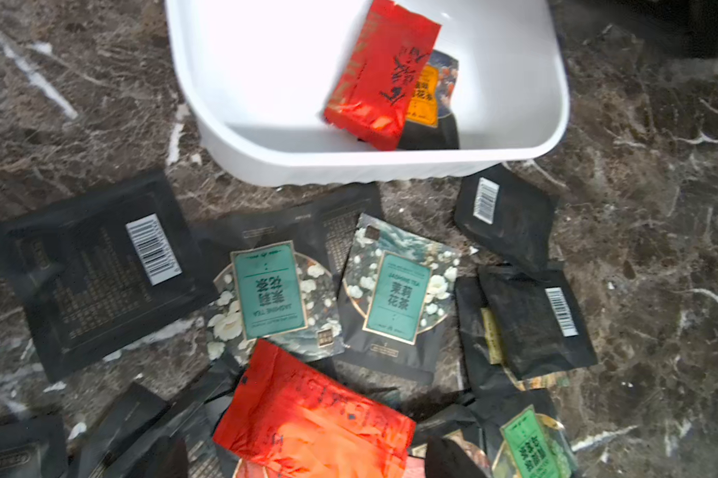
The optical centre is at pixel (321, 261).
The black barcode sachet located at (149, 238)'s position minus the fingertip position, in camera axes x right, y down, z forward, units of centimeters: what is it?
(-9.2, -6.0, 9.9)

